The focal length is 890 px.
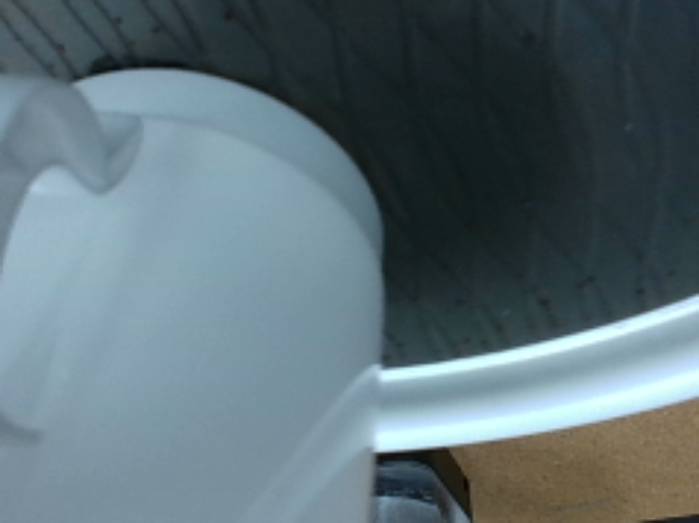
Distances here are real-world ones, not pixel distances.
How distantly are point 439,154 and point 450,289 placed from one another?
33mm

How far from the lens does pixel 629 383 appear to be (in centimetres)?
16.5

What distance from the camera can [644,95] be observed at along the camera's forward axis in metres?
0.126

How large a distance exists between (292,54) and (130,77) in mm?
23

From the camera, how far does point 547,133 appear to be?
0.433 ft

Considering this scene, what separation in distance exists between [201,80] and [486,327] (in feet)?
0.240

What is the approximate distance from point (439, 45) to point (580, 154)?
2.9 centimetres

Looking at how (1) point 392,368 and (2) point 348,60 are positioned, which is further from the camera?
(1) point 392,368

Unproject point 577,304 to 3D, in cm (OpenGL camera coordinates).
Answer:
(4.1, -0.8, -16.2)

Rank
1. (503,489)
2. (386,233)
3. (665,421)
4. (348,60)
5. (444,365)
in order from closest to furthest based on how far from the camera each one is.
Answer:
(348,60)
(386,233)
(444,365)
(665,421)
(503,489)

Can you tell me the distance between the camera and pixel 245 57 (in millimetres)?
125

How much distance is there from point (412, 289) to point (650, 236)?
0.136ft

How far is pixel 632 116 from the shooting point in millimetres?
129

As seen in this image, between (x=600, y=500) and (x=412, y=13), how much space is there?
589mm

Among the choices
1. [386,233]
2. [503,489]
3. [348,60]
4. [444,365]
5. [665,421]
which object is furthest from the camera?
[503,489]

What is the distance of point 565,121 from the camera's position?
130 mm

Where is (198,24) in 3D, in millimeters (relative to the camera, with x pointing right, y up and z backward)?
(-20, 32, -122)

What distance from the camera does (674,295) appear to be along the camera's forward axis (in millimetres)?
158

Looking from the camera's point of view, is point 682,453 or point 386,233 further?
point 682,453

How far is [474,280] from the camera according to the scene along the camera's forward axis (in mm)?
159

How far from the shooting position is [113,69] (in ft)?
0.420

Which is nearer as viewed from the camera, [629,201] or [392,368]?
[629,201]

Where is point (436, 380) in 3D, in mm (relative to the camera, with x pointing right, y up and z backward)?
(17, -24, -179)
